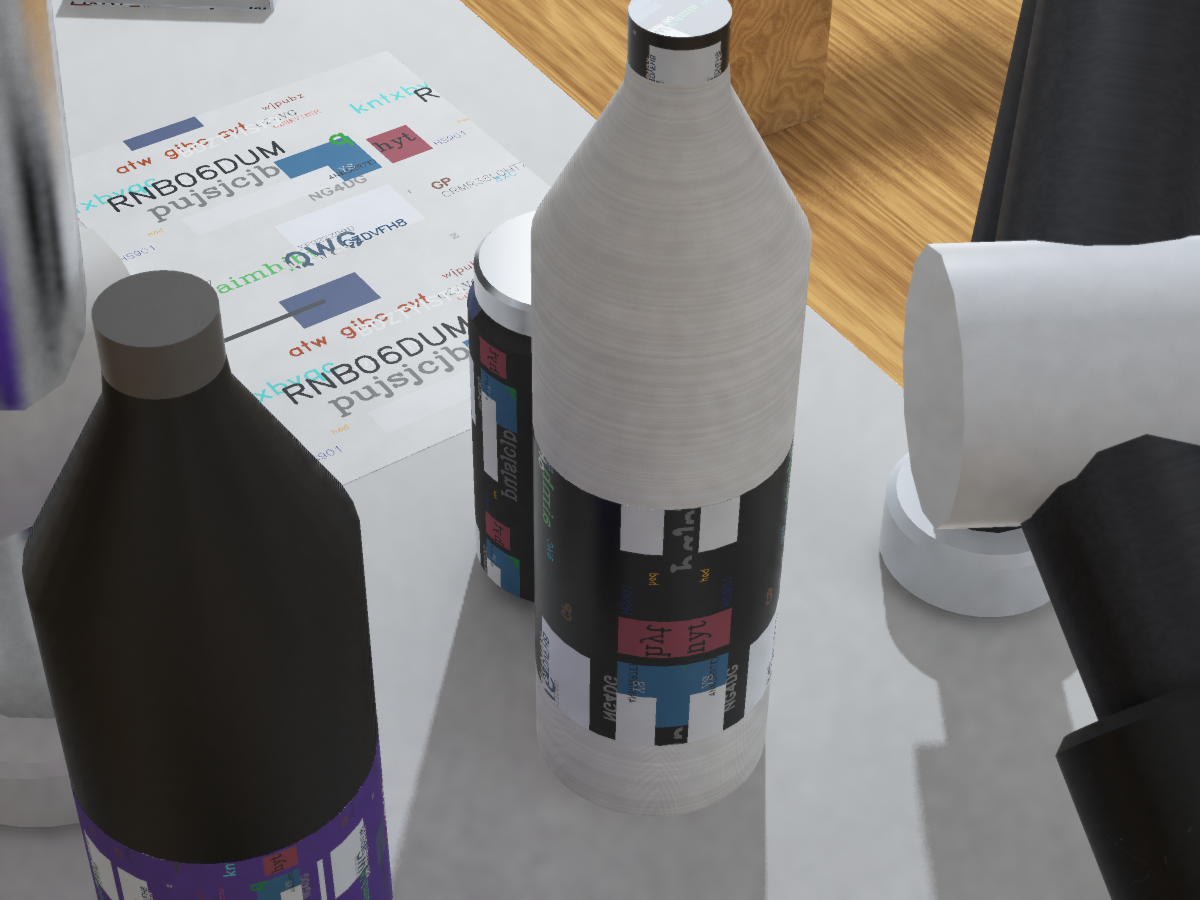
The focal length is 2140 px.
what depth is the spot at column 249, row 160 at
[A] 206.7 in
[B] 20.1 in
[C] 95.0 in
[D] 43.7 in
D
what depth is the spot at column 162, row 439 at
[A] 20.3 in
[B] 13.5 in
A
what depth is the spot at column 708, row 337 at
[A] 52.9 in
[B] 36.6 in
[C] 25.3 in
C
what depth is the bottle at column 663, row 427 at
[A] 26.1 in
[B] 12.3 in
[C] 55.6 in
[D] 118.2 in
A
